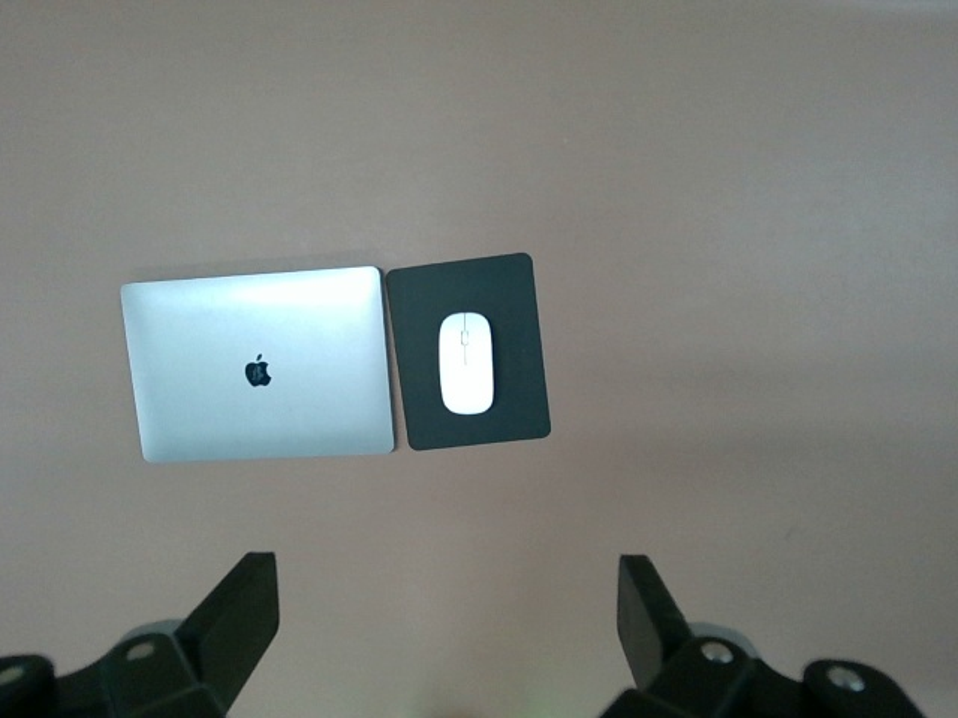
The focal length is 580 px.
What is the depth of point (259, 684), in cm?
71.9
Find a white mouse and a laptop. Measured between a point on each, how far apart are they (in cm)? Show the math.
White mouse: at (467, 388), depth ≈ 63.3 cm
Laptop: at (258, 365), depth ≈ 65.9 cm
Gap across the image ≈ 24.1 cm
Depth gap = 65.9 - 63.3 = 2.6 cm
Total distance = √(gap across the image² + depth gap²) = √(24.1² + 2.6²) = 24.2 cm
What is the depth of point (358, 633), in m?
0.703
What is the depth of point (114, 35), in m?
0.631
